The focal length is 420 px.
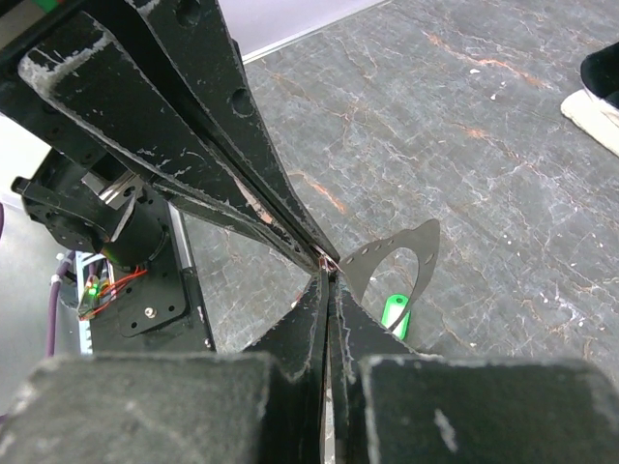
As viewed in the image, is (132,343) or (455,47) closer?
(132,343)

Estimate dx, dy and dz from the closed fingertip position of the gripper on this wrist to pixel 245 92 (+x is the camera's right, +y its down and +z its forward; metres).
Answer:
(-0.028, -0.062, -0.014)

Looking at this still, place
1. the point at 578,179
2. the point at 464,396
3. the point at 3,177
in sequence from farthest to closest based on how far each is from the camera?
the point at 578,179 > the point at 3,177 > the point at 464,396

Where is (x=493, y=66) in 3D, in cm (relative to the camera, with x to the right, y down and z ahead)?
(21.9, -19.7, 48.2)

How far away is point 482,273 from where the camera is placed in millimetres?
369

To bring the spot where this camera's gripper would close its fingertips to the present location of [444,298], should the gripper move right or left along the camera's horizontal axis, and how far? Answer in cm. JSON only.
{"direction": "right", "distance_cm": 11.4}

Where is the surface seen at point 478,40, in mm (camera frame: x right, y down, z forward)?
(211, -239, 508)

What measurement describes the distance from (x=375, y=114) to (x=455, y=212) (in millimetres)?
159

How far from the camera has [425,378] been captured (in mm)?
32

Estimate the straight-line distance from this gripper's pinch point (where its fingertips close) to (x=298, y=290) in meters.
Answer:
0.258

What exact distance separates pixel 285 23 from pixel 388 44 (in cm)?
19.5

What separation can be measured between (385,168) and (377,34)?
22.4 centimetres

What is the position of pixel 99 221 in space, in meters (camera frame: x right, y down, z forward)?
(-0.170, -0.008, 0.348)

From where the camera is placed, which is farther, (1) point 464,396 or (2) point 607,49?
(2) point 607,49

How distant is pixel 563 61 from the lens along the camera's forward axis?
1.516 ft

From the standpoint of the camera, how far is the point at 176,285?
1.396 feet

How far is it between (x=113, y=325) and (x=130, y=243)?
8.5cm

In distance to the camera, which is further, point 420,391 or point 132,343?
point 132,343

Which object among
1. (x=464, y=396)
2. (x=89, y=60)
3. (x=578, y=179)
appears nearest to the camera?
(x=464, y=396)

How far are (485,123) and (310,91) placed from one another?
8.50 inches

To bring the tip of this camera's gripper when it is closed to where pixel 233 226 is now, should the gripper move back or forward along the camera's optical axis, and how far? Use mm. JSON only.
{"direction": "forward", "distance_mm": 36}

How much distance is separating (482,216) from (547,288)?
0.290ft

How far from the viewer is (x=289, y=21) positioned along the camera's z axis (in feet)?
2.131

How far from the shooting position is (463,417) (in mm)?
30

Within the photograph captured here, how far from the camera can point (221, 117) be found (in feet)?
0.434

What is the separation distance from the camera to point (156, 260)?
44.4 centimetres

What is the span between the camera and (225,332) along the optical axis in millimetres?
401
